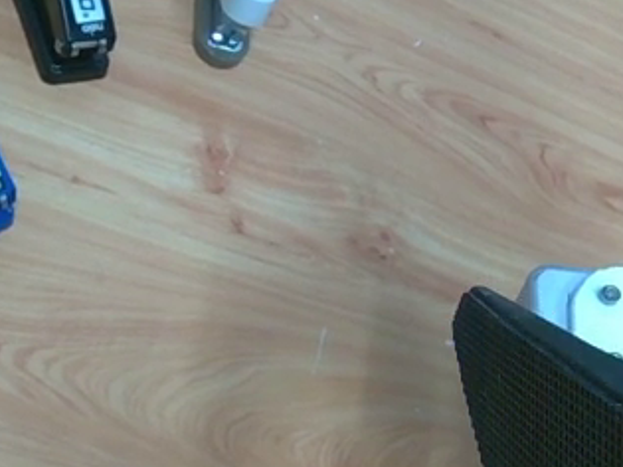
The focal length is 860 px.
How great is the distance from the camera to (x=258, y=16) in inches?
15.41

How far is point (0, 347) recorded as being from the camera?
31.7 cm

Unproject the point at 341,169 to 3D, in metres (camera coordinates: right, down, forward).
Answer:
(0.013, -0.032, 0.429)

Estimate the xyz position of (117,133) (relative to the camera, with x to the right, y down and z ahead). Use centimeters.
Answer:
(-8.8, -4.5, 37.7)

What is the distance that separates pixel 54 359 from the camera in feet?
1.067

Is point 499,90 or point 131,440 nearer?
point 131,440

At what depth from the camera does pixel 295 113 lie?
16.89 inches

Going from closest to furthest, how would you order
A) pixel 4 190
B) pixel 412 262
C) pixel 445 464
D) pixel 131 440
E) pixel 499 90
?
pixel 4 190 < pixel 131 440 < pixel 445 464 < pixel 412 262 < pixel 499 90

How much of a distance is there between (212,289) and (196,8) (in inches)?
5.79

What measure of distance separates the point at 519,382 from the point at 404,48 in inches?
15.03

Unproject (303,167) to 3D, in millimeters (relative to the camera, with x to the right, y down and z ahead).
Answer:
(-6, -33, 419)

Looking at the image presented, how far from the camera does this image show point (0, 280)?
0.326m

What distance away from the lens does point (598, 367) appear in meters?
0.110

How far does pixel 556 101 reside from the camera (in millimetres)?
528

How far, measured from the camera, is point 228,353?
0.363 m

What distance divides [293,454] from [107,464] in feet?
0.261

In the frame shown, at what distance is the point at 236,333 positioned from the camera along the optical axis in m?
0.367

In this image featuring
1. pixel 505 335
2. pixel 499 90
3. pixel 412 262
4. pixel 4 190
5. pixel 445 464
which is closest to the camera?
pixel 505 335

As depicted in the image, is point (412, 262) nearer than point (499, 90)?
Yes

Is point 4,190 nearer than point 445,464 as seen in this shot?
Yes

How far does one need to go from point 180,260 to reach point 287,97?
4.37 inches

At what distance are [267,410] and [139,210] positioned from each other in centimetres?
10.1

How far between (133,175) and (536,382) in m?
0.280
